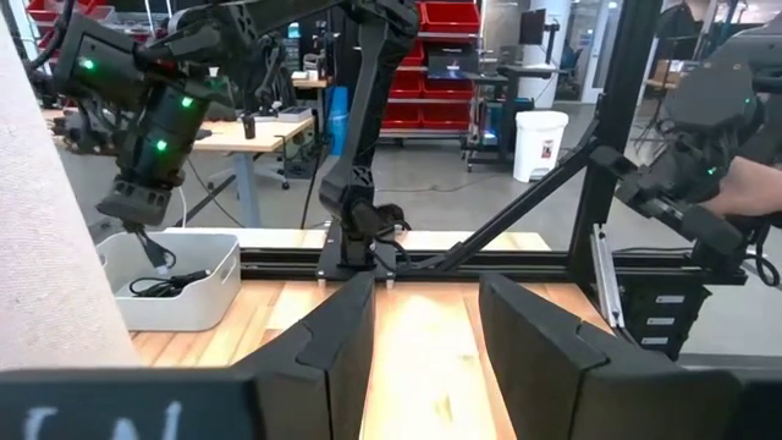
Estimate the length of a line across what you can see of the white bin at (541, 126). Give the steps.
Real size ≈ 39.3 cm
Opposite edges: (516, 146), (558, 148)
Size in the image = √((558 − 516)² + (148 − 146)²) = 42 px
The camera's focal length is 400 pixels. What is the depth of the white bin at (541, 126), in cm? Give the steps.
Depth = focal length × real size ÷ size in the image = 400 × 39.3 ÷ 42 = 374.3 cm
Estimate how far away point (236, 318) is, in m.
0.548
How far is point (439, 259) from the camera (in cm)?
64.6
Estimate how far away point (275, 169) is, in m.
3.484
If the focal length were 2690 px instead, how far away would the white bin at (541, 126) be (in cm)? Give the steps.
Depth = focal length × real size ÷ size in the image = 2690 × 39.3 ÷ 42 = 2517.1 cm
